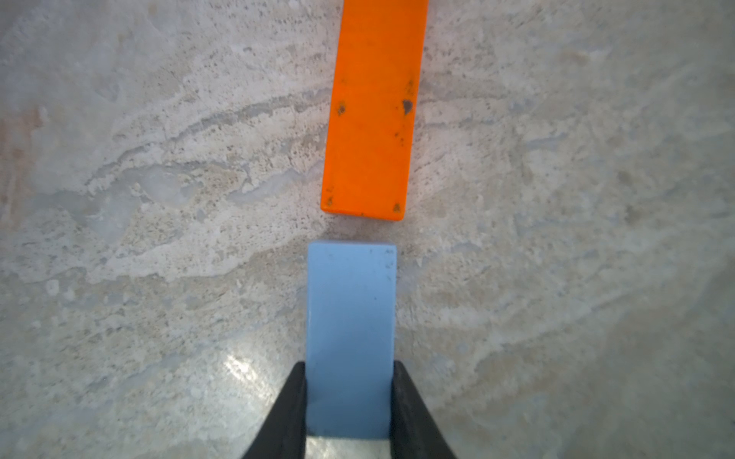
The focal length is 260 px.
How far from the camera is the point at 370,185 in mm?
86

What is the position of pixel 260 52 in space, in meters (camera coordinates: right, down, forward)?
(-0.036, -0.066, 0.103)

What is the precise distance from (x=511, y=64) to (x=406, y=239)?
7.7 centimetres

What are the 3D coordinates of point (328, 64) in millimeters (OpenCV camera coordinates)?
(-9, -61, 102)

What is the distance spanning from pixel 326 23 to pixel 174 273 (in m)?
0.110

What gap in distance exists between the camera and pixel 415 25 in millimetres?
87

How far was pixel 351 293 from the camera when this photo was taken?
0.278ft

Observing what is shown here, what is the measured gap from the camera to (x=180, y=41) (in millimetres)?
104

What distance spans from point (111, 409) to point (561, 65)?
217 mm

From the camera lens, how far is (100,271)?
4.02 inches

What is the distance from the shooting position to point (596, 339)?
9.8cm

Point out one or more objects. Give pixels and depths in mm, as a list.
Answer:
- long orange block (373, 106): 87 mm
- light blue block (351, 302): 85 mm

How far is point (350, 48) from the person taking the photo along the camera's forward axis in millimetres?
88

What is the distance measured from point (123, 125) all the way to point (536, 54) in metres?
0.167

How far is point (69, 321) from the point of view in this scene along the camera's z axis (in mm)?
102
